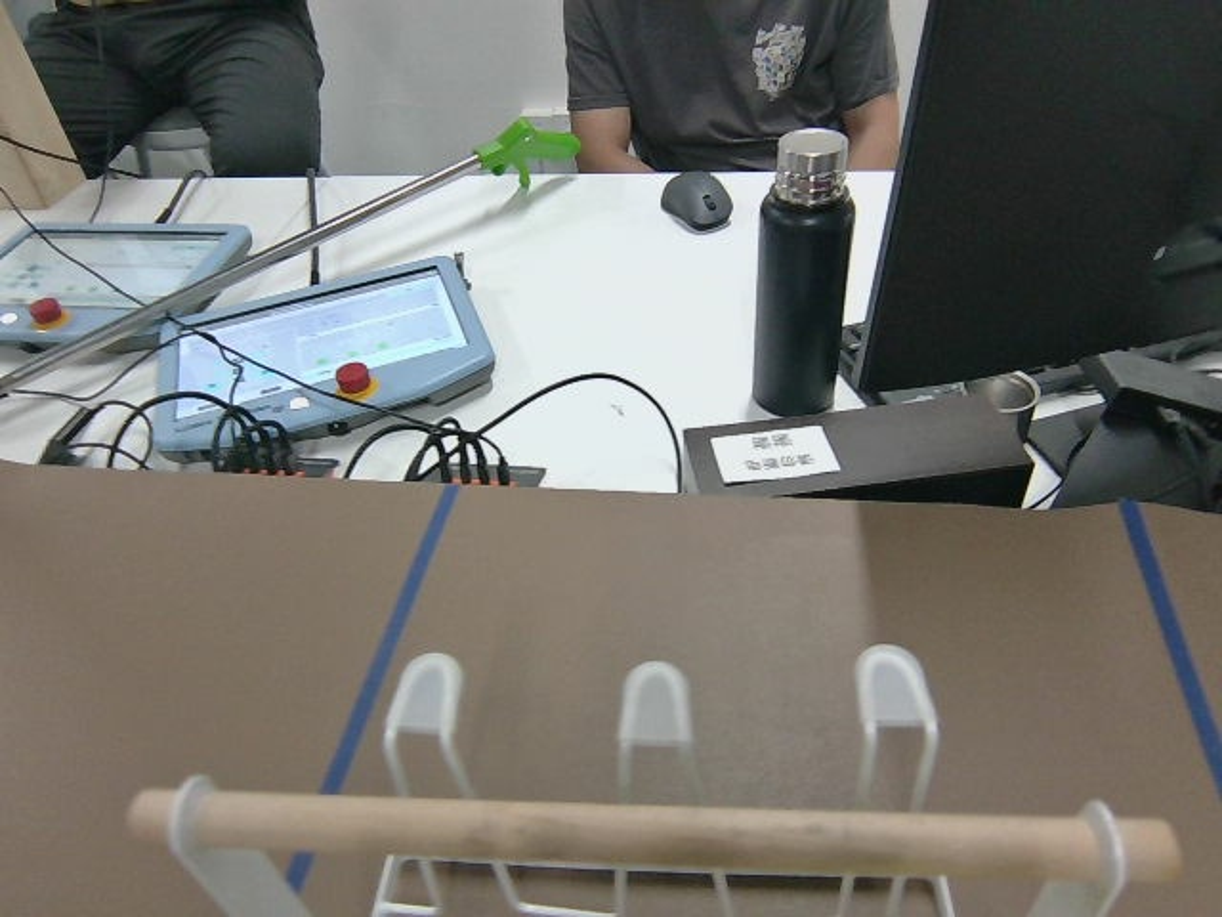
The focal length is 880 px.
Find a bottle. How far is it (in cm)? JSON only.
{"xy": [808, 211], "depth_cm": 63.3}
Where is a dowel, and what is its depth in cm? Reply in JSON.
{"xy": [766, 841], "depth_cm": 20.5}
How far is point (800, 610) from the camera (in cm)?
46.8
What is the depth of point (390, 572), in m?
0.51
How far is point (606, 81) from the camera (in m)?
1.28
